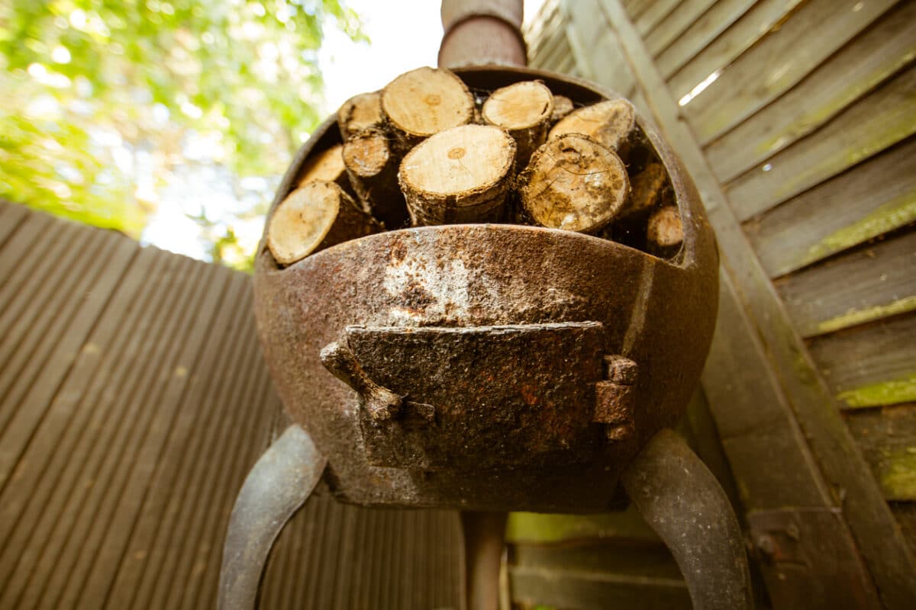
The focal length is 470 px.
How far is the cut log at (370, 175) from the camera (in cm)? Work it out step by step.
Edge pixels: (363, 133), (392, 228)
Real span ≈ 8.9 cm
Apparent span = √((392 − 363)² + (228 − 133)²) = 99 px
Depth = focal length × real span / apparent span = 470 × 8.9 / 99 = 42.3 cm
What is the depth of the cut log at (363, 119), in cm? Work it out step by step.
Edge pixels: (337, 122), (382, 109)
Real span ≈ 4.6 cm
Apparent span = √((382 − 337)² + (122 − 109)²) = 47 px
Depth = focal length × real span / apparent span = 470 × 4.6 / 47 = 46.0 cm
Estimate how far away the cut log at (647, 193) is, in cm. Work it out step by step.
Edge pixels: (651, 162), (635, 216)
Real span ≈ 5.2 cm
Apparent span = √((651 − 635)² + (216 − 162)²) = 56 px
Depth = focal length × real span / apparent span = 470 × 5.2 / 56 = 43.6 cm
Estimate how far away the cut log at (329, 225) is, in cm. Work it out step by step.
Edge pixels: (270, 254), (371, 216)
Real span ≈ 9.3 cm
Apparent span = √((371 − 270)² + (254 − 216)²) = 108 px
Depth = focal length × real span / apparent span = 470 × 9.3 / 108 = 40.5 cm
